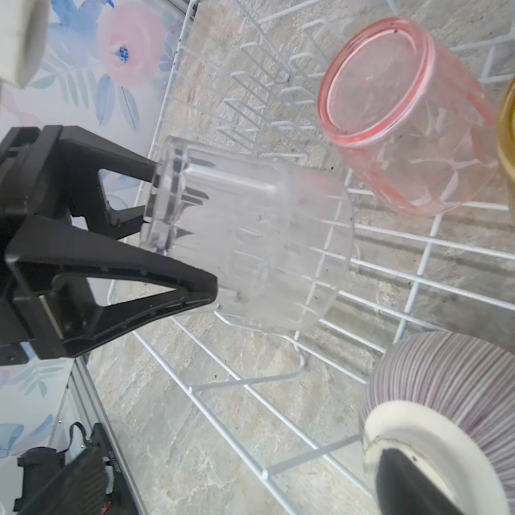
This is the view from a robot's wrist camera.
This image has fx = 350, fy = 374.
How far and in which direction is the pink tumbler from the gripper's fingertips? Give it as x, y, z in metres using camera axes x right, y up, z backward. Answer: [0.080, 0.120, -0.074]
